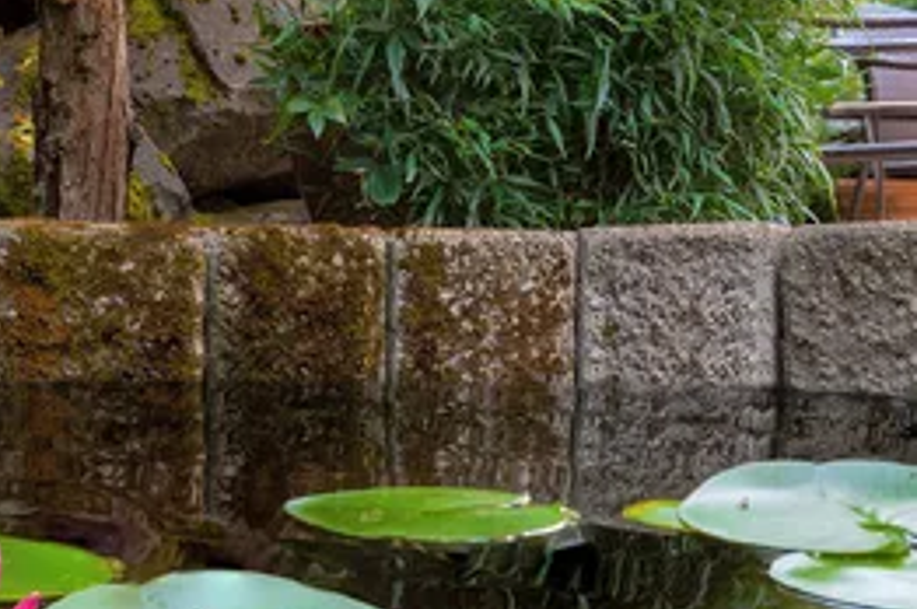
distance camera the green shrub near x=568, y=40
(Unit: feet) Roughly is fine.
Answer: 10
